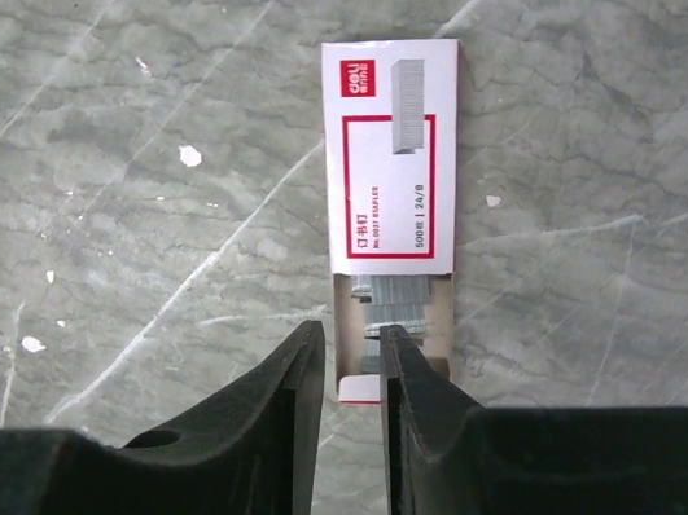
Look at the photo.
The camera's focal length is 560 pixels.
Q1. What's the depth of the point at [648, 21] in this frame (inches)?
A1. About 6.2 inches from the camera.

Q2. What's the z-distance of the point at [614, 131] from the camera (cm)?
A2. 16.7 centimetres, roughly.

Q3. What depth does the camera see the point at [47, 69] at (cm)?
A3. The point at [47, 69] sits about 18.1 centimetres away.

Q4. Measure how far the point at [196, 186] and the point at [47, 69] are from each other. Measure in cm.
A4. Somewhere around 5.8 centimetres.

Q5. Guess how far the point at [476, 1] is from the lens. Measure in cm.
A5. 16.2 centimetres or so.

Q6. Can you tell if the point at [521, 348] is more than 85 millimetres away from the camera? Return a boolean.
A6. True

